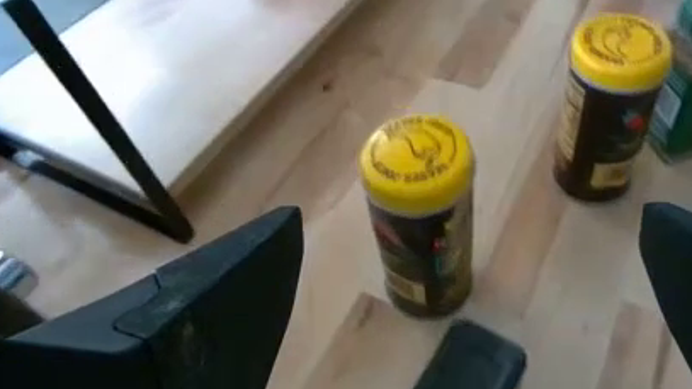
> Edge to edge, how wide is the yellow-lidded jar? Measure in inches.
approximately 1.8 in
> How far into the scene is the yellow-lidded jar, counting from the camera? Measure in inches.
approximately 9.0 in
